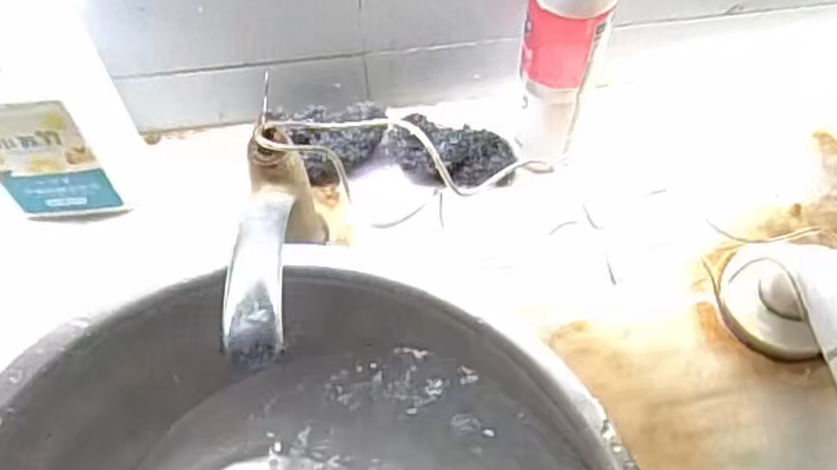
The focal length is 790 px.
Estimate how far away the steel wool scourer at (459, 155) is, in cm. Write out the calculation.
Edges: (387, 133), (514, 162)
True size ≈ 8.8 cm
Apparent size = √((514 − 387)² + (162 − 133)²) = 130 px
Distance from the camera = focal length × true size / apparent size = 790 × 8.8 / 130 = 53.5 cm
